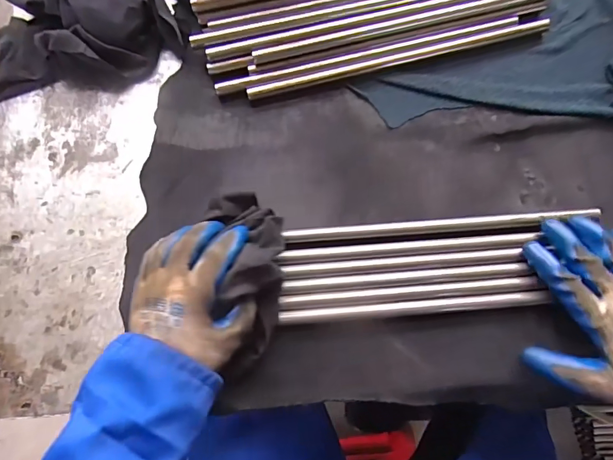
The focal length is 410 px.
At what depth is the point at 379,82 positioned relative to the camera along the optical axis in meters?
0.452

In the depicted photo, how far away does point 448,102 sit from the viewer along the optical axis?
1.472 feet

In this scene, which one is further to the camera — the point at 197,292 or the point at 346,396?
the point at 346,396

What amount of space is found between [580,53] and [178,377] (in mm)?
536

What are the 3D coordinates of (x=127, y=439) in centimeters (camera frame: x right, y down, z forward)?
(-11.7, 13.8, 26.8)

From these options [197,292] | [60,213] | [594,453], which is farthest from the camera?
[594,453]

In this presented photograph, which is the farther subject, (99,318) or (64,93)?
(64,93)

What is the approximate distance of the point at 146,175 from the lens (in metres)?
0.421

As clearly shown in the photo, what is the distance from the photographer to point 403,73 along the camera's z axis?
1.493ft

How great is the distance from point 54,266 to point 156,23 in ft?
0.927

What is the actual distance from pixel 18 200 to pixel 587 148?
59.7 centimetres

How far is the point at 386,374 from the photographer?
37.3 centimetres

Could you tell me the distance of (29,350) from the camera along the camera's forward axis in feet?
1.228

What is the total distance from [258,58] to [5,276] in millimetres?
333

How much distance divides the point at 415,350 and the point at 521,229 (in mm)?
157

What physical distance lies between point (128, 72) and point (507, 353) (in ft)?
1.572

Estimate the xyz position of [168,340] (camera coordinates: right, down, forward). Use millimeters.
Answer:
(-103, 82, 304)

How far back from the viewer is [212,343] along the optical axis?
0.317m

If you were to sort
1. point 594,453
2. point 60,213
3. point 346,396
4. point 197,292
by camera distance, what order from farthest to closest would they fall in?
1. point 594,453
2. point 60,213
3. point 346,396
4. point 197,292

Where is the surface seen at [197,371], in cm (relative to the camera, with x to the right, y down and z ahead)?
(-8.0, 10.4, 30.0)

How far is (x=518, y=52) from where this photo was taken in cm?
46.6

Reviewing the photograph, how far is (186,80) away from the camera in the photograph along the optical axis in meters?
0.455

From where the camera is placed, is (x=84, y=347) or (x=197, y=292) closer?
(x=197, y=292)
